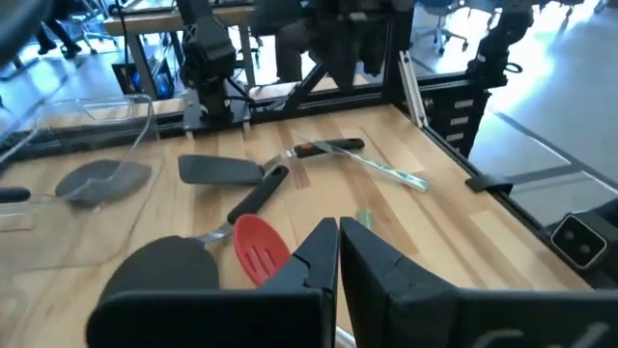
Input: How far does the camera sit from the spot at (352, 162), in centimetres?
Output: Maybe 49.7 centimetres.
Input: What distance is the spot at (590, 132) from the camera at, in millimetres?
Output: 2079 millimetres, roughly.
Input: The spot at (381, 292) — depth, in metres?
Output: Roughly 0.061 metres from the viewpoint.
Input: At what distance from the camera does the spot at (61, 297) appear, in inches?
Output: Close to 12.9 inches.
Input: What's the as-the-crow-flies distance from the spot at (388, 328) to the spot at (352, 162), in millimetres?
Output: About 444 millimetres, straight-line.
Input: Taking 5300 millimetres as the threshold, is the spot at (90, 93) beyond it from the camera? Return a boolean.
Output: false
